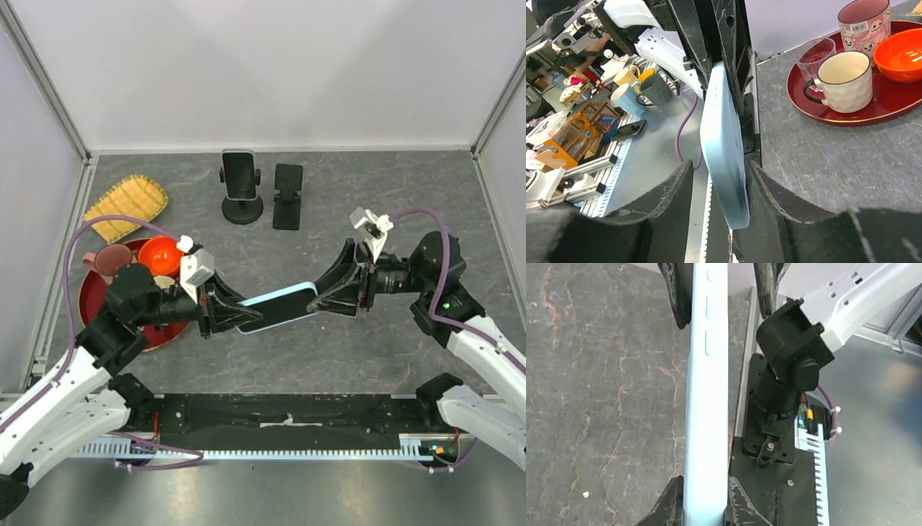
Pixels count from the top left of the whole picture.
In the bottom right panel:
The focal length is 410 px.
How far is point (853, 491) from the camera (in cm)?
53.0
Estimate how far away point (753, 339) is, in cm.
67.7
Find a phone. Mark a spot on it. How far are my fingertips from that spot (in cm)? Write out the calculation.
Where the fingertips would meet: pixel (705, 485), depth ≈ 14.9 cm
Phone: pixel (706, 391), depth ≈ 11.9 cm
Ahead = object depth − fingertip depth = 11.9 − 14.9 = -3.0 cm
Right of the fingertips ≈ 0.1 cm
Down from the fingertips ≈ -3.1 cm
Distance = √(ahead² + right² + down²) = √((-3.0)² + 0.1² + (-3.1)²) = 4.3 cm
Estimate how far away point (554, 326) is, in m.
0.571
